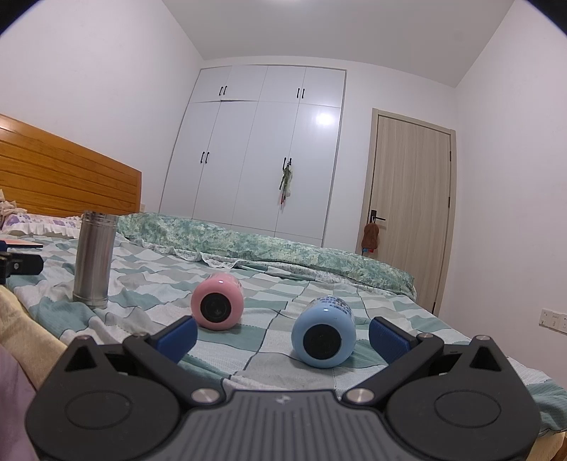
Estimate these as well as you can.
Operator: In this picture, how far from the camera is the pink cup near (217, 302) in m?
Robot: 0.38 metres.
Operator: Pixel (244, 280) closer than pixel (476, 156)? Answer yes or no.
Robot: Yes.
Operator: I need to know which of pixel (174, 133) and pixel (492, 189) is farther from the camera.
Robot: Pixel (174, 133).
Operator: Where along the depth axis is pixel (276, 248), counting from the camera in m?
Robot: 1.23 metres.
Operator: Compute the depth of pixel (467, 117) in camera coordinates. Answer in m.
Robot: 1.93 metres.
